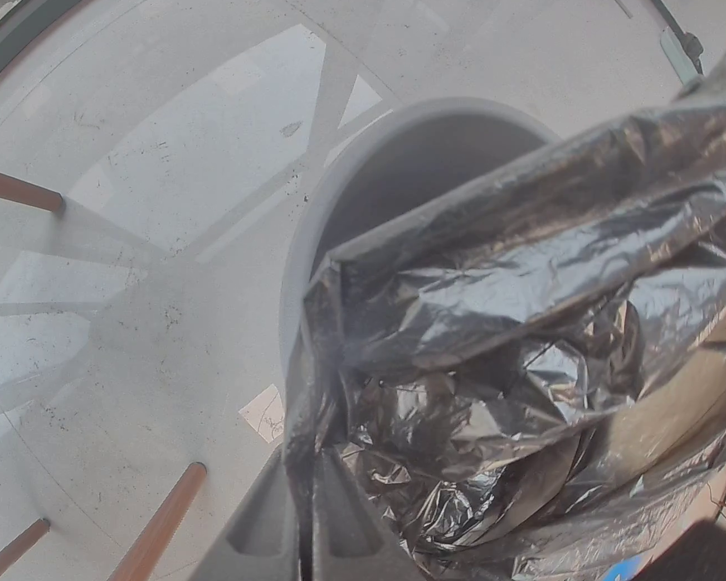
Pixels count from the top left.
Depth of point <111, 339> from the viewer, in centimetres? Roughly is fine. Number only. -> 27
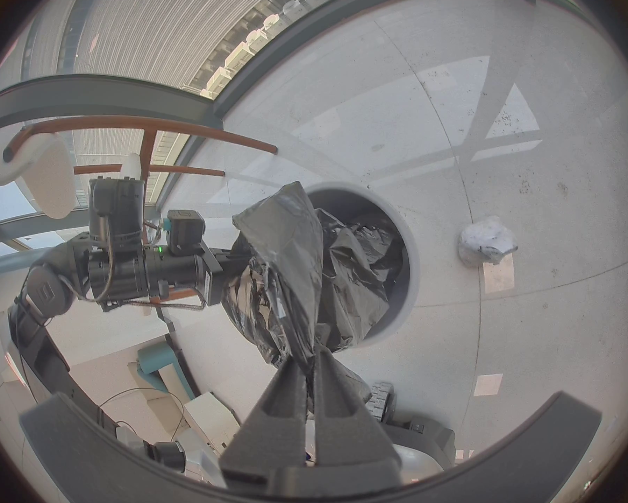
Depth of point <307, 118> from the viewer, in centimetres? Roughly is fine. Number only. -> 47
